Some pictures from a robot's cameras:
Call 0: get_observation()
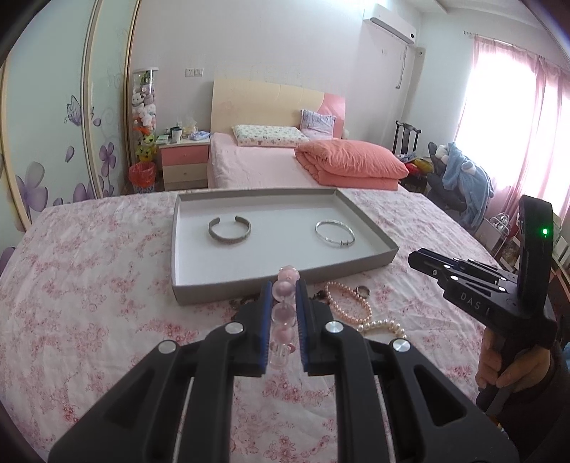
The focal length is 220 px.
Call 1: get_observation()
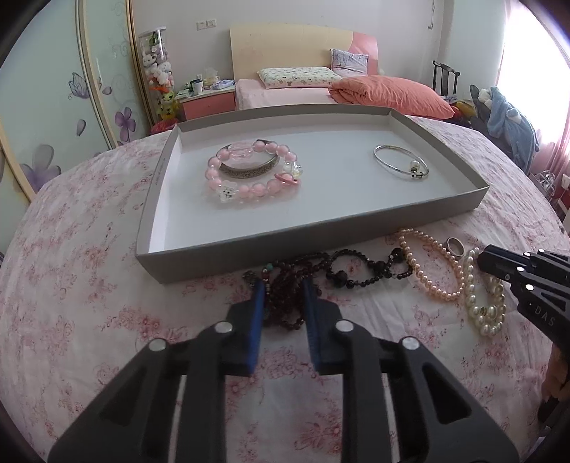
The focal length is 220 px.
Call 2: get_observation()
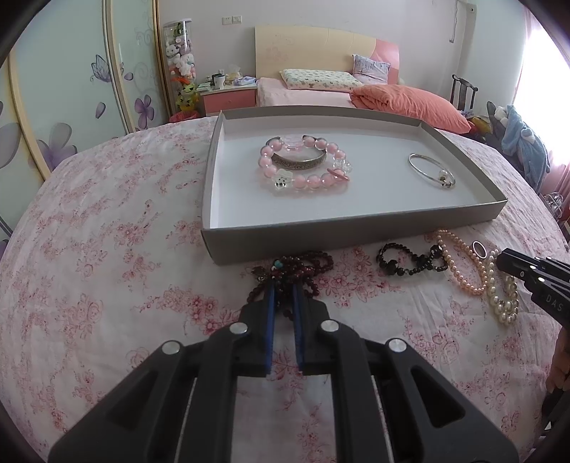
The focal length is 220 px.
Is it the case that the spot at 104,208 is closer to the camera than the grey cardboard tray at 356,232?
No.

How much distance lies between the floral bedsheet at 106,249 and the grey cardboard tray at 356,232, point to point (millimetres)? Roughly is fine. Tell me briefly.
About 204 millimeters apart.

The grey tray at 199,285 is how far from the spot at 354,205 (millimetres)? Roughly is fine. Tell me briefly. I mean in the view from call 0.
Straight line: 331 millimeters.

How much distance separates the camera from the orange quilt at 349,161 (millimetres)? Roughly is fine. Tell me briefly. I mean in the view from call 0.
The camera is 1269 millimeters from the orange quilt at 349,161.

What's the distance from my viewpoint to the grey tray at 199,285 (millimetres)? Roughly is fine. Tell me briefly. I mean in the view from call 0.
Maybe 211 millimeters.

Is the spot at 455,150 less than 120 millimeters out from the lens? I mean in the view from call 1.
No.

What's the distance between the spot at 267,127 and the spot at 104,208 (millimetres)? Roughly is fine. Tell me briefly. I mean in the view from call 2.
It's about 225 millimeters.

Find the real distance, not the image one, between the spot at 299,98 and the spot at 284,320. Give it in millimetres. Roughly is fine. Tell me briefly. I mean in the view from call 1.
roughly 1488 millimeters

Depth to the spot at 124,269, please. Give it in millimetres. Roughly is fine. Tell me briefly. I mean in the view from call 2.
The depth is 135 millimeters.

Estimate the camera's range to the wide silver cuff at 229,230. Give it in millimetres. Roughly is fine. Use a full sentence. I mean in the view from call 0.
The camera is 348 millimeters from the wide silver cuff at 229,230.

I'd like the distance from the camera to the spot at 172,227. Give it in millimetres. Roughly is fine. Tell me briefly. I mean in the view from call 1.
Depth: 167 millimeters.

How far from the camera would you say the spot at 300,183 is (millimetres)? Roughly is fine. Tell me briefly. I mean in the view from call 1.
Looks like 200 millimeters.

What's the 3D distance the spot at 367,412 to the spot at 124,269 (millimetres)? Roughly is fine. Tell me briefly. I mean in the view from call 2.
That's roughly 175 millimeters.

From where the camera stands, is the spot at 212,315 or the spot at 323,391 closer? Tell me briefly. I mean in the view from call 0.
It's the spot at 323,391.

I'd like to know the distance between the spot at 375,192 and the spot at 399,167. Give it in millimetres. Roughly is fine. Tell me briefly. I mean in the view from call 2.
Somewhere around 73 millimeters.

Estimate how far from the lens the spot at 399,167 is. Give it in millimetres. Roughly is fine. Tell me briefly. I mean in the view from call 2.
About 233 millimeters from the camera.

